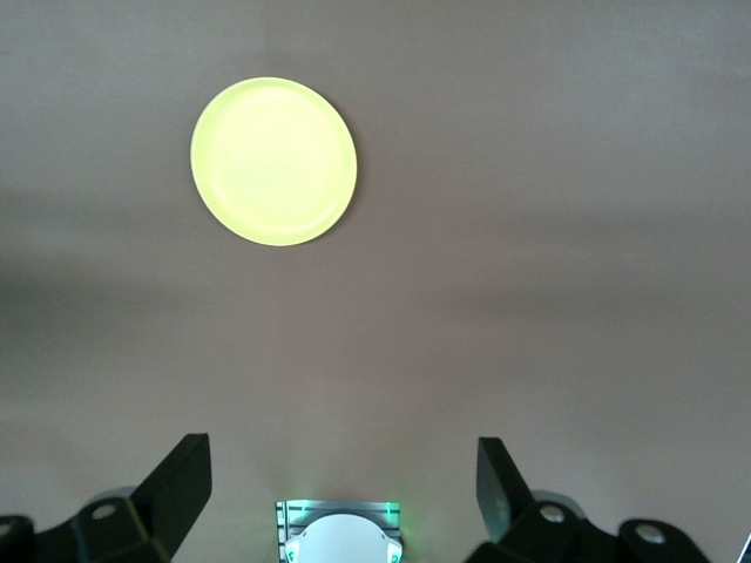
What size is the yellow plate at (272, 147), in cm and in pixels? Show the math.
Physical size: about 18.6 cm
Edge pixels: (273, 77), (273, 244)
Size in pixels = 244 - 77 = 167 px
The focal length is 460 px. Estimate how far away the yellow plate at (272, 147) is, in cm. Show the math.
Distance = focal length * physical size / size in pixels = 460 * 18.6 / 167 = 51.2 cm
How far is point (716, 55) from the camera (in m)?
0.487
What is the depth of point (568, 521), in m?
0.102
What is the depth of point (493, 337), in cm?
60.6
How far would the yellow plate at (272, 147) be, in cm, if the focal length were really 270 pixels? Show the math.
Distance = focal length * physical size / size in pixels = 270 * 18.6 / 167 = 30.1 cm
